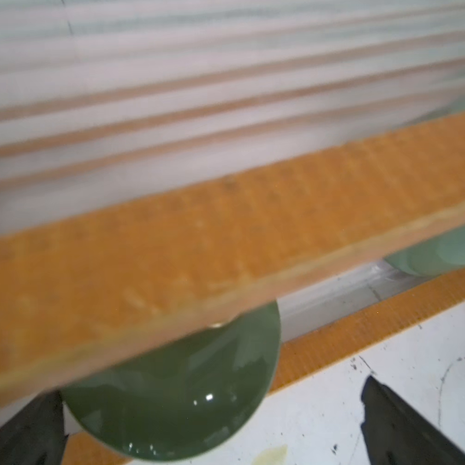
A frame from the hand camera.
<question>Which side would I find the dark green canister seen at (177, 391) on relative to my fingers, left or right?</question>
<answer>left</answer>
